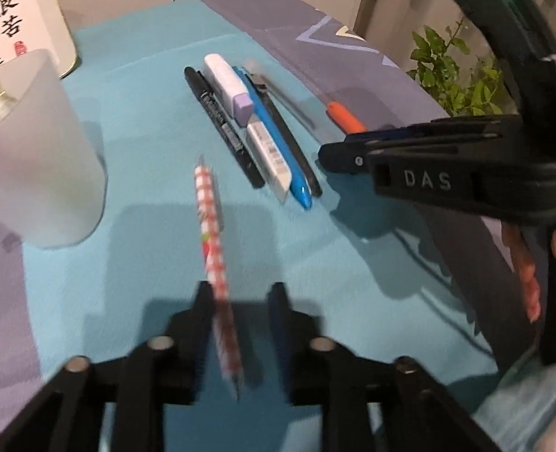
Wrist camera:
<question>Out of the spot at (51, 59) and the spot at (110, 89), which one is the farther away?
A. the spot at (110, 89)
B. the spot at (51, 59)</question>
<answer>A</answer>
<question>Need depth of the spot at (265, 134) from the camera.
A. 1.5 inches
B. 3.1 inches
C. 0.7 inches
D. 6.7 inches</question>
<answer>D</answer>
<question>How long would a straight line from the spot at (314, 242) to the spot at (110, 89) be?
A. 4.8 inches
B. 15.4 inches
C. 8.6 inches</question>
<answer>C</answer>
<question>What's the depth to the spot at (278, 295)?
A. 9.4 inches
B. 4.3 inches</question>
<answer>B</answer>
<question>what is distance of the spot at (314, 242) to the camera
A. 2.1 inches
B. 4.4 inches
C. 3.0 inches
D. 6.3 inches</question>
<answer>D</answer>
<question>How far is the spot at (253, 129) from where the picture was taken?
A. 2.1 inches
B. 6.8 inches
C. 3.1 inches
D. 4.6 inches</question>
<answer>B</answer>
